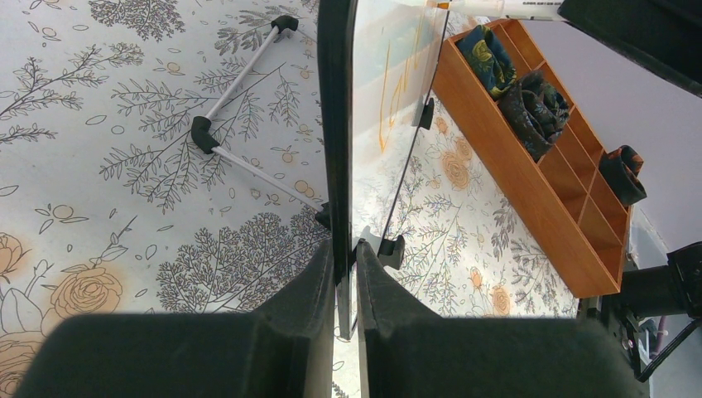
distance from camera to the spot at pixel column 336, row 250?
around 116 mm

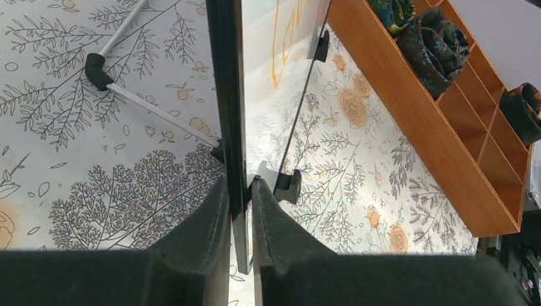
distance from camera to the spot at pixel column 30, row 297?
around 30 mm

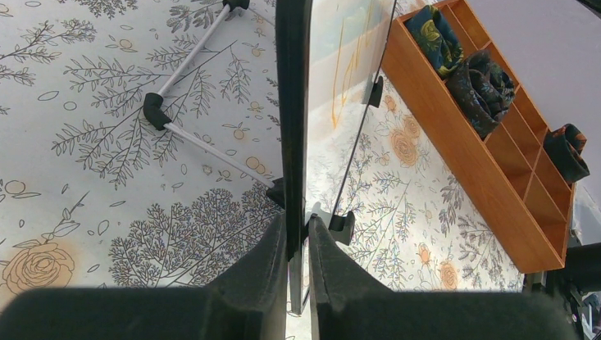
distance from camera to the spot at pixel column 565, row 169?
around 518 mm

